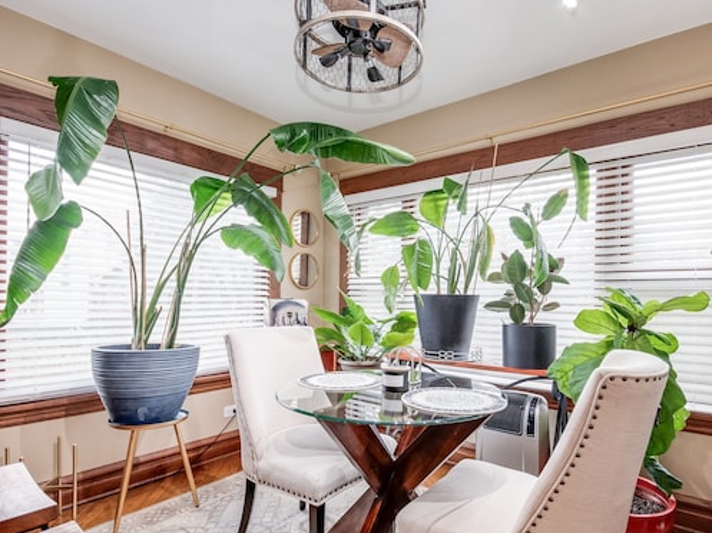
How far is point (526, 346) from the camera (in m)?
2.248
